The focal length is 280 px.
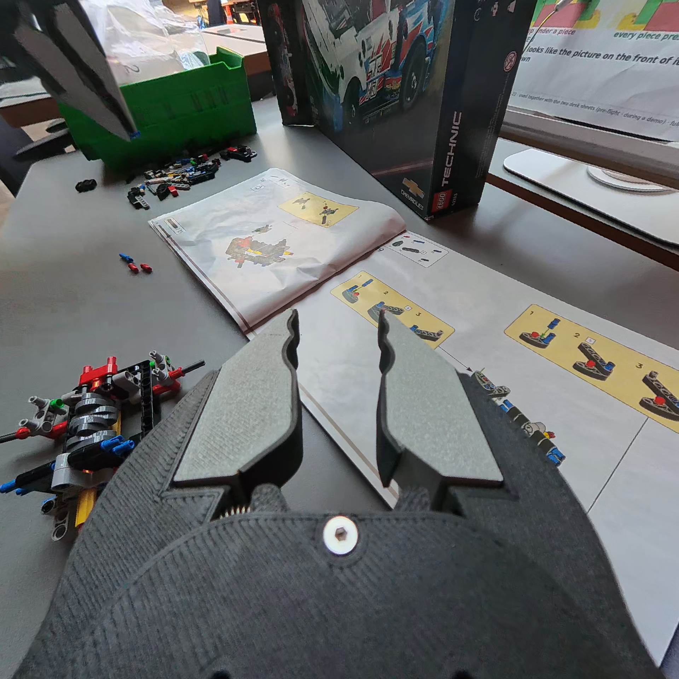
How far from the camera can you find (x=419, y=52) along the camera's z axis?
23.2cm

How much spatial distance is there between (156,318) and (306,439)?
186 mm

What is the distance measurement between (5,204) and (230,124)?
3240 mm

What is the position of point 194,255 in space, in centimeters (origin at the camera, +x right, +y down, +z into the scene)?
(-15.2, -8.7, 29.8)

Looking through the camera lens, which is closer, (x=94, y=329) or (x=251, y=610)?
(x=251, y=610)

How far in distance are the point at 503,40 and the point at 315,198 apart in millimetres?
212

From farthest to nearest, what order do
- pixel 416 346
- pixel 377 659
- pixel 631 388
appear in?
pixel 631 388 > pixel 416 346 > pixel 377 659

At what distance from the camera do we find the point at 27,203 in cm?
45.1

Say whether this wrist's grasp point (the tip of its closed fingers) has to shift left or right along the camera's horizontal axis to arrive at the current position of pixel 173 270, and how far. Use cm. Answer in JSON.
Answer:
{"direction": "left", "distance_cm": 17.6}

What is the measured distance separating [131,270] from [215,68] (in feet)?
1.25

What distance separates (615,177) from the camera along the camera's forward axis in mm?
299

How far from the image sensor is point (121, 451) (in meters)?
0.15

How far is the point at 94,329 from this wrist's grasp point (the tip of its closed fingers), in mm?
246

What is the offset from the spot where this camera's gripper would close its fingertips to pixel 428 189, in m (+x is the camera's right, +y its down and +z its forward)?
(0.088, -0.134, 0.129)

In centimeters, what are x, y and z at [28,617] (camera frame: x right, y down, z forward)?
(-15.1, 13.5, 13.8)

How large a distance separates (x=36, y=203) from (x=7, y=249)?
0.436 ft

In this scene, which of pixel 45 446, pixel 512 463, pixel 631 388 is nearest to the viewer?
pixel 512 463

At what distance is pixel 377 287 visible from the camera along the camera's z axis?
0.24m

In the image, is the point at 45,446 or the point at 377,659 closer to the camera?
the point at 377,659

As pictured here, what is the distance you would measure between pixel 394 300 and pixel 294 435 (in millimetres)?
177

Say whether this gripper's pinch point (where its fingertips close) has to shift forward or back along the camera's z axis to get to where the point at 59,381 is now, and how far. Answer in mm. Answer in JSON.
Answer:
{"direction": "forward", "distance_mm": 73}

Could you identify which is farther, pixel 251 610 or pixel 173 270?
pixel 173 270

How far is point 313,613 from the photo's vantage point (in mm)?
41

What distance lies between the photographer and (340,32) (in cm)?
33.5

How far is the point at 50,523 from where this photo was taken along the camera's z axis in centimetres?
16.3

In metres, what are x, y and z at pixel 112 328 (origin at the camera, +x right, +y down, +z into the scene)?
(-0.205, -0.010, 0.257)

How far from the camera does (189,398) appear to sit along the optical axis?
0.271ft
